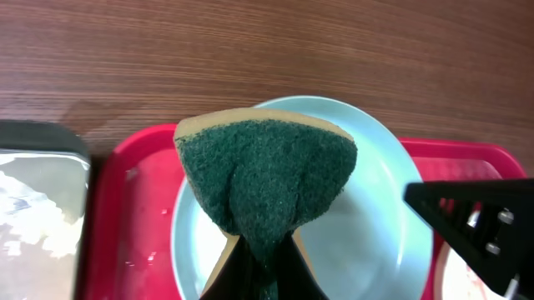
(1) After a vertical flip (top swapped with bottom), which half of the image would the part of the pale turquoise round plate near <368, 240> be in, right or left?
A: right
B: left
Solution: A
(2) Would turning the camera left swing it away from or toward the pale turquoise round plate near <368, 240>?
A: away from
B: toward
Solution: A
